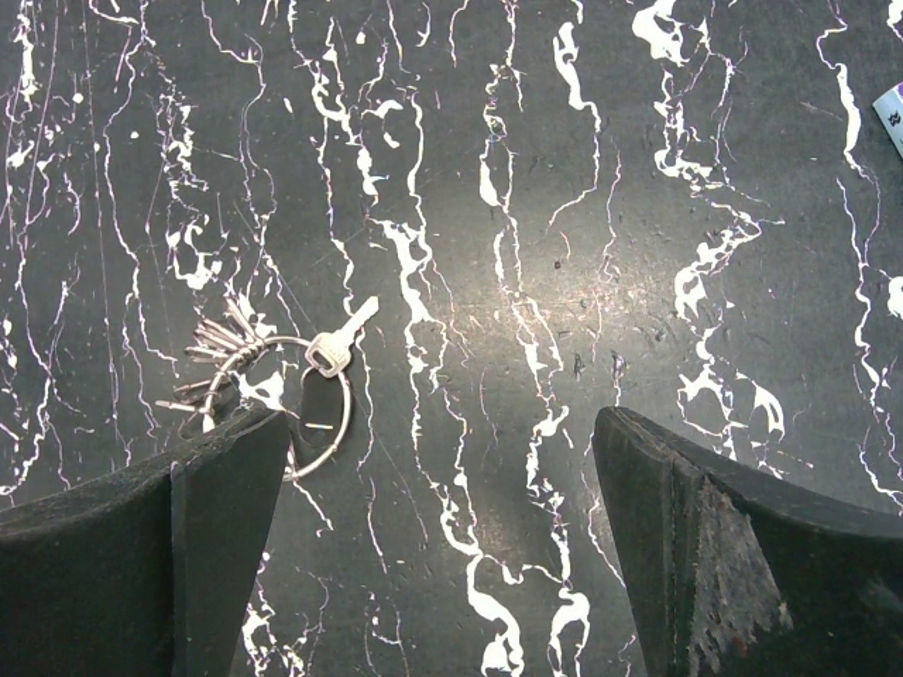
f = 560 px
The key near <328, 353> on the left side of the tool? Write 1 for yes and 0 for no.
1
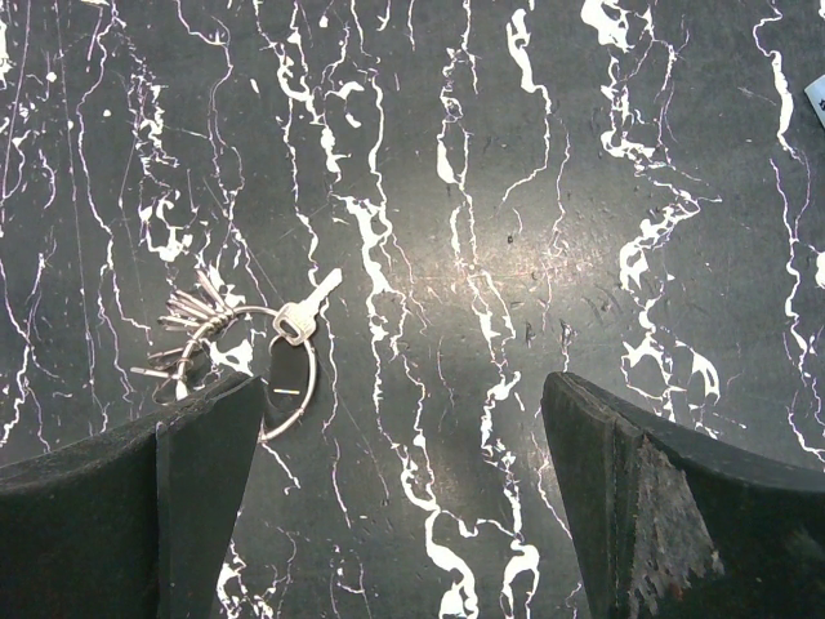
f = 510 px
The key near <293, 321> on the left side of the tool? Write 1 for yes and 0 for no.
1
